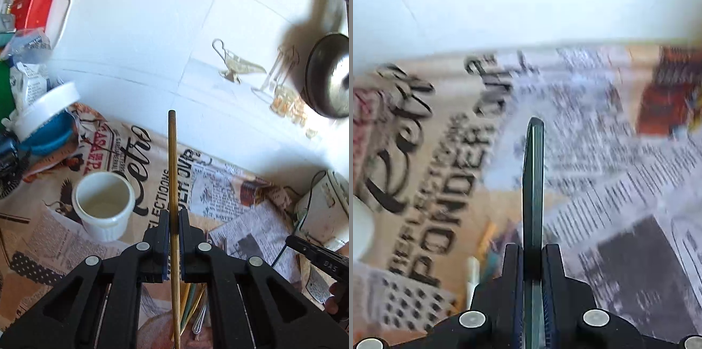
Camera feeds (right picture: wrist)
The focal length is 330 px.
- nearer the camera? the point at 513,151 or the white stick at pixel 473,272
= white stick at pixel 473,272
- How much is the distance from the thin dark green stick at pixel 534,185 to the white stick at pixel 473,272? Give it in centimeters. Number only.
= 17.4
- depth from camera for the point at 582,222
Give it in centimeters. Number only.
= 27.4
- depth from camera for the point at 445,293
Give it in centimeters. Number only.
= 27.4
- Where along the depth axis is the point at 620,119, counting from the camera? Give it in centimeters. Number only.
= 32.2
